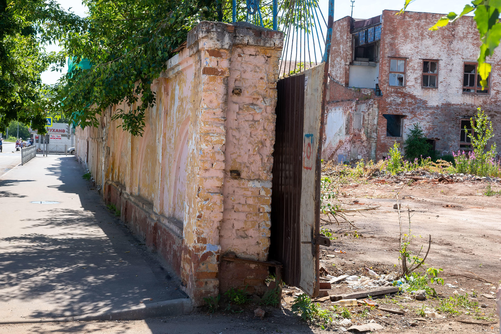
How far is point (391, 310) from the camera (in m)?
4.465
